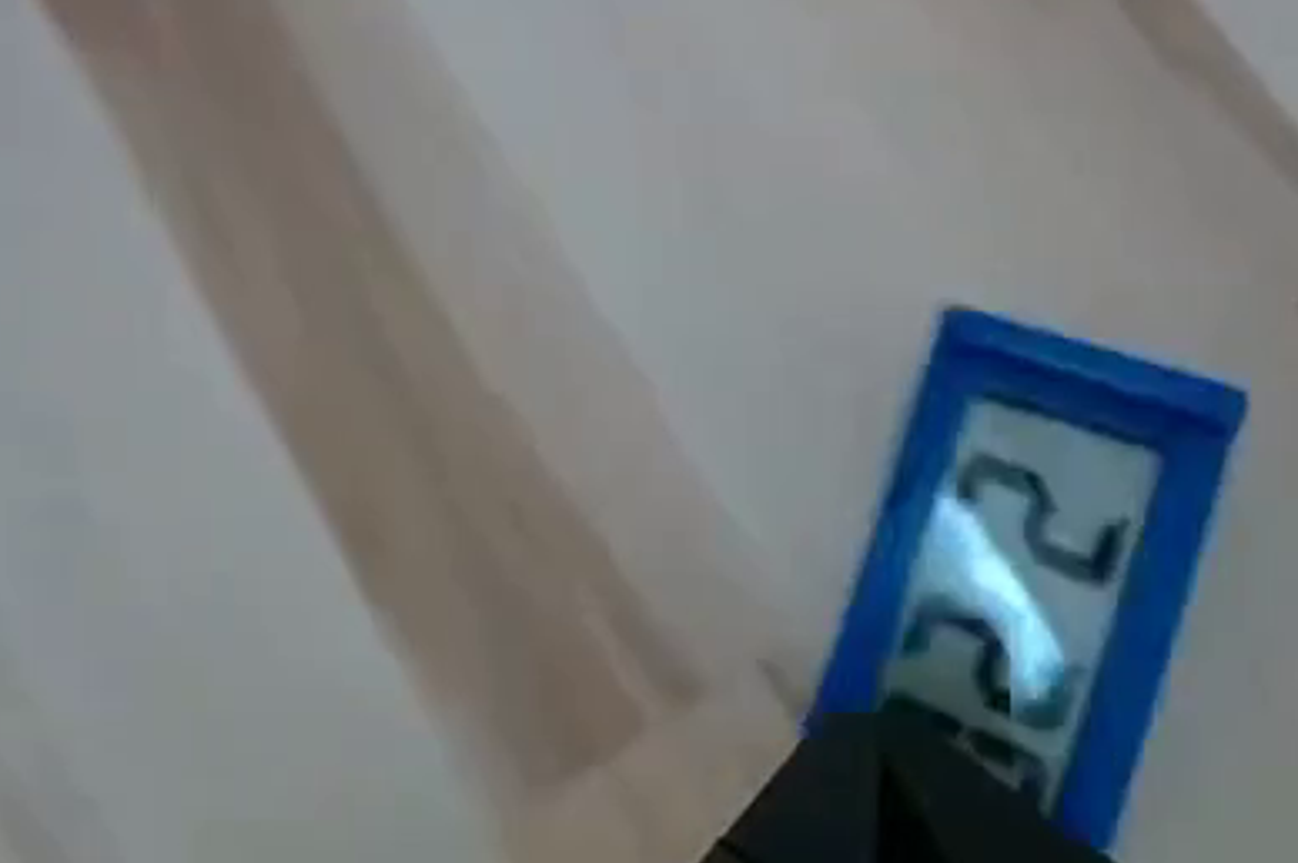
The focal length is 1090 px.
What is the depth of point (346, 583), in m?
0.14
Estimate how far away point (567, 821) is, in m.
0.13
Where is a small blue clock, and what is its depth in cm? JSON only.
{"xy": [1025, 577], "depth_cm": 11.2}
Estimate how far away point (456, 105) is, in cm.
14.3
